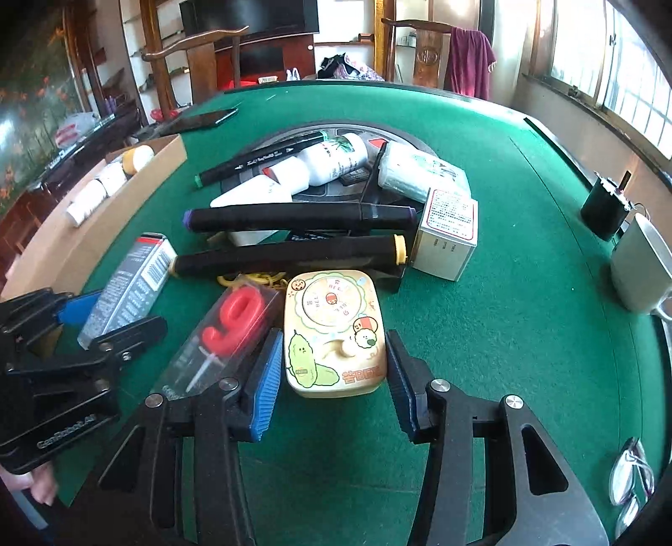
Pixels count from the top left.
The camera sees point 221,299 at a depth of 14 cm.
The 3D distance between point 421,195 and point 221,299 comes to 15 cm.
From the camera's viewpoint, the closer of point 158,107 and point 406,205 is point 406,205.
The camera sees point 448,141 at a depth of 27 cm.
